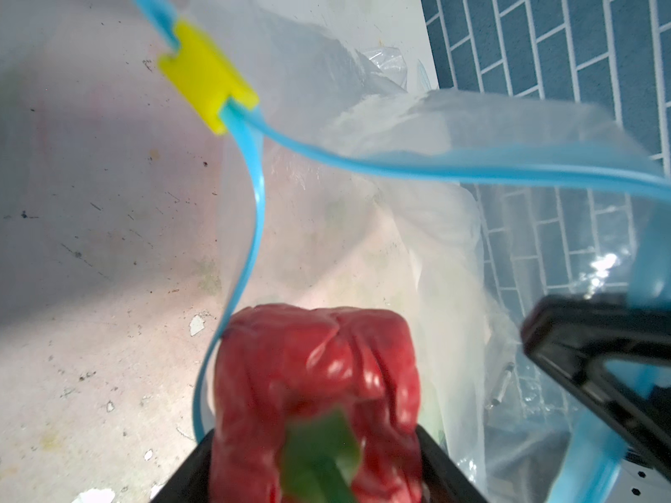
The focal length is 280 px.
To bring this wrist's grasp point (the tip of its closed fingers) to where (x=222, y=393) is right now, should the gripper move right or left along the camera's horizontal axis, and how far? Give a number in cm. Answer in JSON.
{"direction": "left", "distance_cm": 2.1}

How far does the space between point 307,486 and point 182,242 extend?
16.5 centimetres

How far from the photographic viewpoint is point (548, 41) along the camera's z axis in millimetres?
512

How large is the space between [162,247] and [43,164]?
6.7 cm

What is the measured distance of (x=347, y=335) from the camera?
0.250ft

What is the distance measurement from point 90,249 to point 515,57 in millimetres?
669

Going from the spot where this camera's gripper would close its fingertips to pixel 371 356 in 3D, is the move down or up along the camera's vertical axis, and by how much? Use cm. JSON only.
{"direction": "up", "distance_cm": 3.2}

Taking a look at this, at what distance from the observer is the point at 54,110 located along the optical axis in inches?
5.74

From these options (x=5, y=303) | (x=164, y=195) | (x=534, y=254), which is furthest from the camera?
(x=534, y=254)

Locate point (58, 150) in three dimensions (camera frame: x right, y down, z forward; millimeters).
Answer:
(-148, -51, 144)

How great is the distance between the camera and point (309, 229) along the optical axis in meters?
0.27

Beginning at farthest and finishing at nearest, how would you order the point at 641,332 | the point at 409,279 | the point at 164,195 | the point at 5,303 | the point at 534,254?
the point at 534,254, the point at 409,279, the point at 164,195, the point at 5,303, the point at 641,332

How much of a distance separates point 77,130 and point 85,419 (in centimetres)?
14.7

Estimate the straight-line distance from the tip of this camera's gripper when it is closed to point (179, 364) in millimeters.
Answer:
123

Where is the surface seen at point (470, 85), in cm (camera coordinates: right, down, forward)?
(25.8, -29.6, 59.2)

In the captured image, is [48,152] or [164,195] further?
[164,195]

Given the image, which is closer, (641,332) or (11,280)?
(641,332)

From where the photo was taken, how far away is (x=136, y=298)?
0.522 feet

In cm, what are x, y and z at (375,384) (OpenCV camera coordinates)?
(1.0, 3.3, 7.2)

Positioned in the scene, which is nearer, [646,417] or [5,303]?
[646,417]

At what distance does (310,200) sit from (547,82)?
502mm

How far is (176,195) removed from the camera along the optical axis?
0.606 feet

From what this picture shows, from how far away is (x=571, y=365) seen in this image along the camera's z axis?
0.08 meters

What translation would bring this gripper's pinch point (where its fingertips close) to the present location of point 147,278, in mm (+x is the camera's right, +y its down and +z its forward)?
(-108, -42, 76)

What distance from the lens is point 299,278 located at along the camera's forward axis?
252 millimetres

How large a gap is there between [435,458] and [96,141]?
0.21 meters

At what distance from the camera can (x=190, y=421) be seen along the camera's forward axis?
0.554 feet
